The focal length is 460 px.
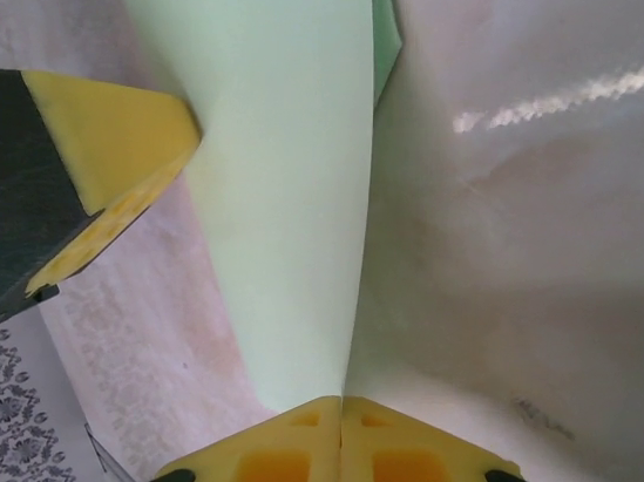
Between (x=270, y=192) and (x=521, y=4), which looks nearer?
(x=521, y=4)

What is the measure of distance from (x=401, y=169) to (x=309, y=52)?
3.1 cm

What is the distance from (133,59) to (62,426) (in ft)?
1.961

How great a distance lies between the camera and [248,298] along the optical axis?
151mm

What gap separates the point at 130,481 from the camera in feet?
1.568

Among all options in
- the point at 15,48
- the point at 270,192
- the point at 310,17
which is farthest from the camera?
the point at 15,48

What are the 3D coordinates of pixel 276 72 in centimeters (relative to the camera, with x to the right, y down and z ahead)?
(-1.0, -3.8, 10.3)

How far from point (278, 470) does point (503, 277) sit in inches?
1.93

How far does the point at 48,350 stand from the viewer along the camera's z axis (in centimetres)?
58.2

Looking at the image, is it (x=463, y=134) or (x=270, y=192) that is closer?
(x=463, y=134)

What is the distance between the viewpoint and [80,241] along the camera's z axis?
0.109 meters

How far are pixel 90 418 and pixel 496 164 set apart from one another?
0.595 metres

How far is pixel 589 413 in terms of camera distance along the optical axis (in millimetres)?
75

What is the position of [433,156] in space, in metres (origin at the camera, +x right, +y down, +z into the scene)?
(0.020, -0.015, 0.082)

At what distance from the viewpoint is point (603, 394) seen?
0.235 feet

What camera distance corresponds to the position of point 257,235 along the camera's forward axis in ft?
0.438

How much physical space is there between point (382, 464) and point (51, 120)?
0.090 metres

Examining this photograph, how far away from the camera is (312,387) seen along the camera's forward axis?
5.48 inches

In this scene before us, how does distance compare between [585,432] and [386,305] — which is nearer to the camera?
[585,432]

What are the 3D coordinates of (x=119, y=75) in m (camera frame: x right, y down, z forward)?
(-0.073, -0.060, 0.169)

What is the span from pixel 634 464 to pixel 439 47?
75 mm

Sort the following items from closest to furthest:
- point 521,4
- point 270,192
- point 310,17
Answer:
point 521,4 < point 310,17 < point 270,192

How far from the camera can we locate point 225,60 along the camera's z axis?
0.380ft
